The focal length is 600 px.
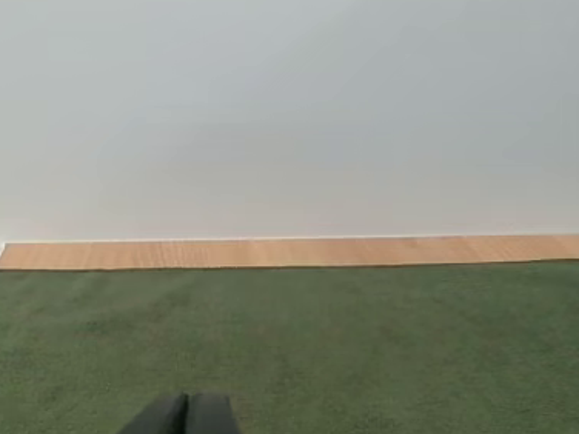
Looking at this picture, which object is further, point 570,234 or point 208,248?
point 570,234

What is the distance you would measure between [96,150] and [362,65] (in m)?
0.208

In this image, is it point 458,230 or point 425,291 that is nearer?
point 425,291

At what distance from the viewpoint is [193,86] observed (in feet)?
1.442

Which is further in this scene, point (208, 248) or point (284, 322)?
point (208, 248)

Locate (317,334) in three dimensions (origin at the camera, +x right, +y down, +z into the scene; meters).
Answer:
(0.018, 0.075, 0.375)

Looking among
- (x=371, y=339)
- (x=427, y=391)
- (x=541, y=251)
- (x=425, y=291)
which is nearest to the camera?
(x=427, y=391)

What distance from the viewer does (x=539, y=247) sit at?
0.511 m

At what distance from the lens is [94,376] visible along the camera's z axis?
1.066ft

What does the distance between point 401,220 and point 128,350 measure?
262mm

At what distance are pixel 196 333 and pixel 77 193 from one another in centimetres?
17.0

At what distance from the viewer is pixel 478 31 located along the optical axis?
45.0 centimetres

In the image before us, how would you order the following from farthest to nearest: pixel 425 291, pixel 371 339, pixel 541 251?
1. pixel 541 251
2. pixel 425 291
3. pixel 371 339

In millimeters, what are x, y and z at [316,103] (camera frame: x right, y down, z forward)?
(19, -84, 458)

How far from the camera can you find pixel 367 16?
435 mm

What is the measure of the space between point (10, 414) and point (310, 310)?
19.6 centimetres

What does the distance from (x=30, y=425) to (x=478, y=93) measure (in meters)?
0.386

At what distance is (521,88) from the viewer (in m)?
0.475

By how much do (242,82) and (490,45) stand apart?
0.601 ft

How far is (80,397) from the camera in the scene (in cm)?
30.8

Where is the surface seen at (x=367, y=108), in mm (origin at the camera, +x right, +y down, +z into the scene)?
(58, -81, 465)

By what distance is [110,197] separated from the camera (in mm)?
468

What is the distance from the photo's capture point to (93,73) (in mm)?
425
